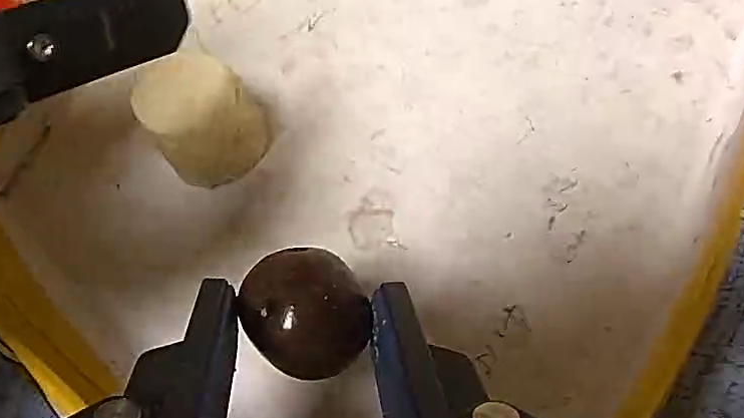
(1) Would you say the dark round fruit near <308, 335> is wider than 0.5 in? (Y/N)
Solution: Y
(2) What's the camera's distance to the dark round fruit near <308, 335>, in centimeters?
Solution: 11.1 cm
